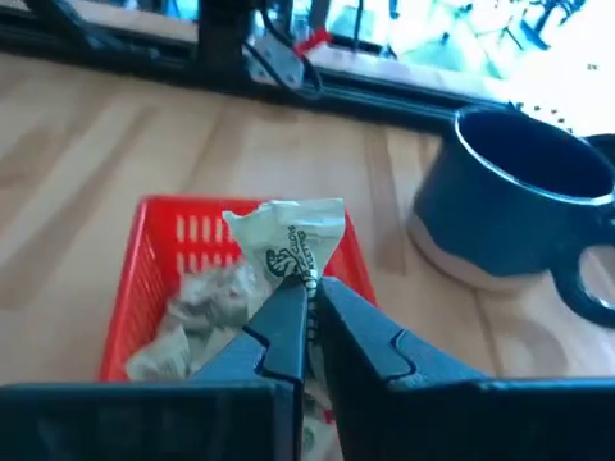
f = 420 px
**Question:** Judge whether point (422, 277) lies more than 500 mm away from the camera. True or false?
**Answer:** False.

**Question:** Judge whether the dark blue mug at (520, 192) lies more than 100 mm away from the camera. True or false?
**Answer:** True.

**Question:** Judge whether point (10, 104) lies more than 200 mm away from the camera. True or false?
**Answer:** True.

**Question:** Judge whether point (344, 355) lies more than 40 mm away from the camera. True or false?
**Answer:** True.

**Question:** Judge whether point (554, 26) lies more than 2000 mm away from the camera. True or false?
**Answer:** True.

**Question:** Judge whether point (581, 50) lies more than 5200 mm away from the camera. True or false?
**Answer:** False.

